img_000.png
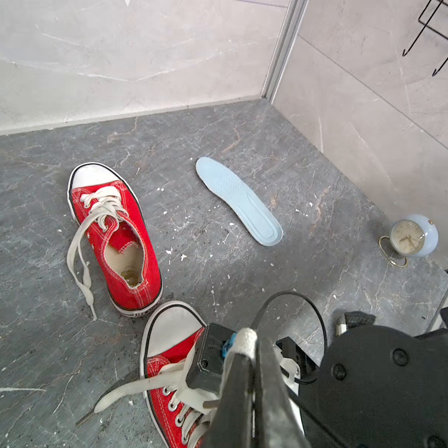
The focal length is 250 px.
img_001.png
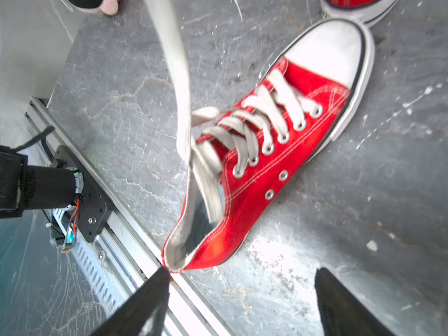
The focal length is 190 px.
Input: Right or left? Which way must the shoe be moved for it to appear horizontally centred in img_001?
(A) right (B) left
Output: B
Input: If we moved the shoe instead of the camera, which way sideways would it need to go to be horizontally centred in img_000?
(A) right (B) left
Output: A
